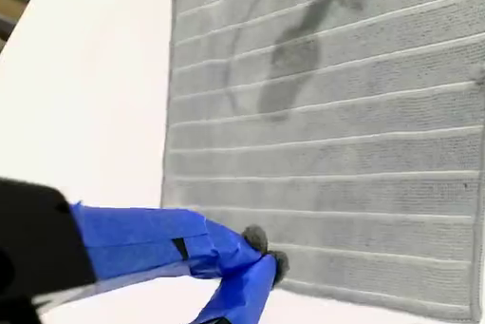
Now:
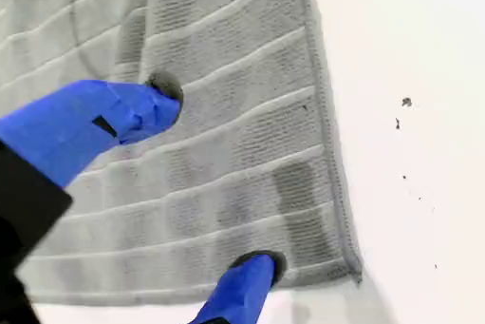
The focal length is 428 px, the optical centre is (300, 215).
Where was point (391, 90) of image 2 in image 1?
out of view
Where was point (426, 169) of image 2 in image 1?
out of view
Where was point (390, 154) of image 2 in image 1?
out of view
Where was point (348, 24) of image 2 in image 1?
out of view
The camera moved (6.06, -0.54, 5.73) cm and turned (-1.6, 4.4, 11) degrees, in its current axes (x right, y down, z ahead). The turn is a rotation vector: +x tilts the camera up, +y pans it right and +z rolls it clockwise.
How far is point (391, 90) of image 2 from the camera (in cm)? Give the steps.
Match in image 1: out of view, so can't triangulate
Depth by eye: about 16.7 cm
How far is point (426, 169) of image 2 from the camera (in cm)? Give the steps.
Match in image 1: out of view, so can't triangulate
Depth by eye: about 16.1 cm
